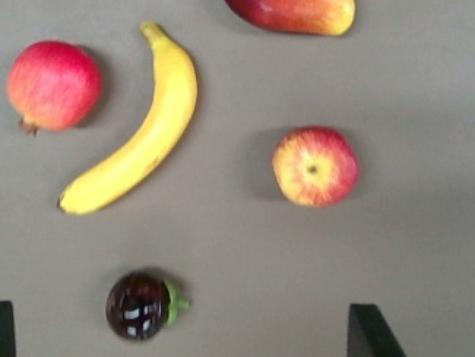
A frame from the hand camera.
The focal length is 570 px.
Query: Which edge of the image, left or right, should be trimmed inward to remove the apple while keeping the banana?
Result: right
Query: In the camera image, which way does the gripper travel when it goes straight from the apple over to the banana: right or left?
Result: left
